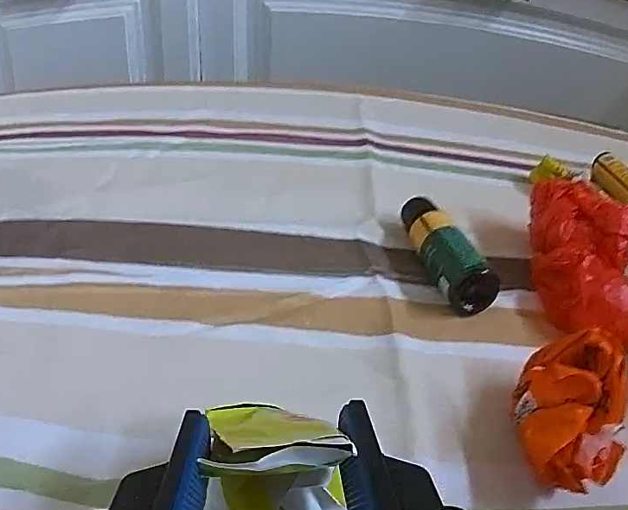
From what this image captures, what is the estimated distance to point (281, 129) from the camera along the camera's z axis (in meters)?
0.365

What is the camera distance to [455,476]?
0.157 metres

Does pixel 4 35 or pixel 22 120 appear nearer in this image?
pixel 22 120

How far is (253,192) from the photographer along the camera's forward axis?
11.46 inches

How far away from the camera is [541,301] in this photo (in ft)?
0.738

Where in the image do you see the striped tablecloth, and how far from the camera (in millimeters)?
(7,319), 197 millimeters

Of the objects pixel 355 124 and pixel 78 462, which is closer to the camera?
pixel 78 462

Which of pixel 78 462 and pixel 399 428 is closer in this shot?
pixel 78 462

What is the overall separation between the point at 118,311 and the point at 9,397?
0.193 ft

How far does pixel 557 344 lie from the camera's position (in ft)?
0.562

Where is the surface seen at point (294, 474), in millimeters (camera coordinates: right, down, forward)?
(-4, 47, 107)

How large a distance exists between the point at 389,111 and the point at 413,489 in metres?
0.362

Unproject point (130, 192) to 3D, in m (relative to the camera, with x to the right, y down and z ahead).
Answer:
(-0.103, -0.036, 0.284)

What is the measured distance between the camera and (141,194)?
0.283 m

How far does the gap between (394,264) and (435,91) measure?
1.866 ft

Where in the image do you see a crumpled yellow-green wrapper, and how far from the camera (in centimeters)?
(266, 509), 10.5 centimeters

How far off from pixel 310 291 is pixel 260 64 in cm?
56.8

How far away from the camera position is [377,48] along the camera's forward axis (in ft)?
2.297

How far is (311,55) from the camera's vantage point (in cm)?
70.5
